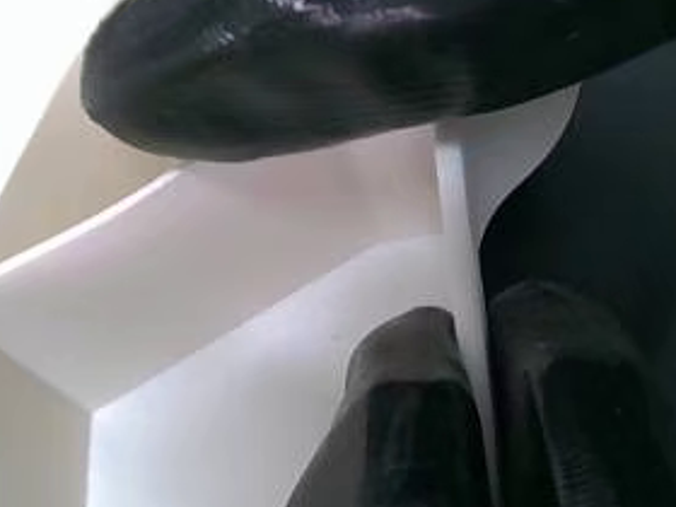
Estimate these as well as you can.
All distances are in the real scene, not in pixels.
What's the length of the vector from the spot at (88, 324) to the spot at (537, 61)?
8.7 centimeters.

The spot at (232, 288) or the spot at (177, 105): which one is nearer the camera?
The spot at (177, 105).

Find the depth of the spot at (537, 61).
7.8 centimeters.

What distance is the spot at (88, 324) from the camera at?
14.3 centimeters.

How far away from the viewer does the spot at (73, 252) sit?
13.2 centimeters.

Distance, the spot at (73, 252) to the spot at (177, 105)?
4.5 centimeters.

